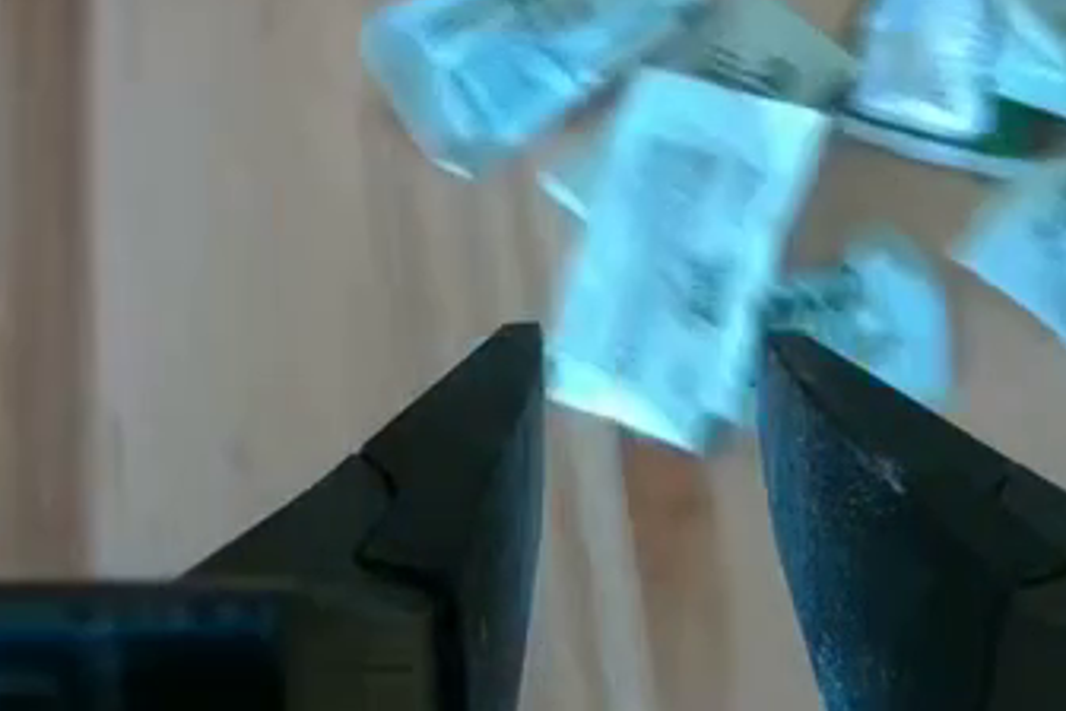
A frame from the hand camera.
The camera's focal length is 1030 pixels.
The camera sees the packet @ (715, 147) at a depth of eighteen centimetres.
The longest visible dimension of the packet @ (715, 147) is six centimetres.
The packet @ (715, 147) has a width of three centimetres.
